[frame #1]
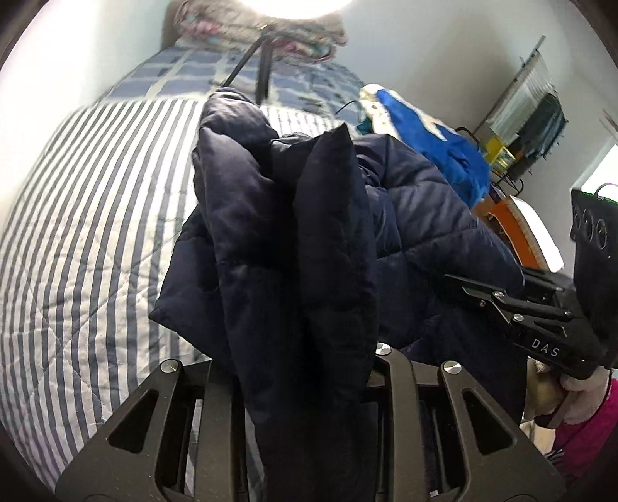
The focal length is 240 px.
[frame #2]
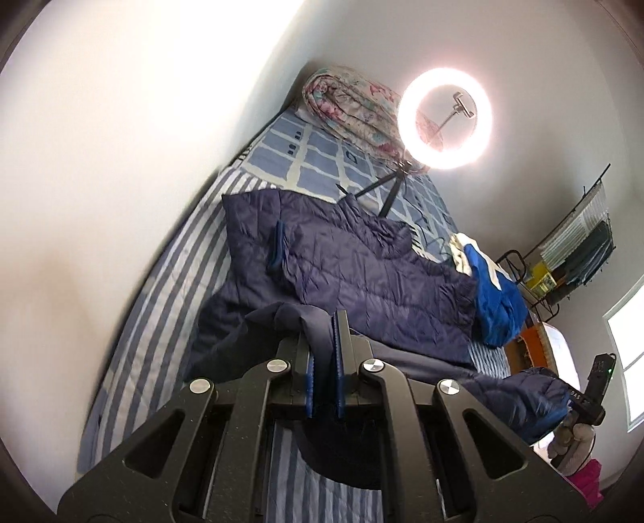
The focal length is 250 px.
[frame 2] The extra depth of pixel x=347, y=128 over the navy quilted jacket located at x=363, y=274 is 526 mm.
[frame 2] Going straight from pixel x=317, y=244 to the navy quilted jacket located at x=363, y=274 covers 106 mm.
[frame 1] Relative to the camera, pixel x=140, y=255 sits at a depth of 224 mm.
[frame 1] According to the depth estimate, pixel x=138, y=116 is 346 mm from the camera.
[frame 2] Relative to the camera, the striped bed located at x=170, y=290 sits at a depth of 282 mm.
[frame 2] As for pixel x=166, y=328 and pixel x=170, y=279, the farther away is pixel x=170, y=279.
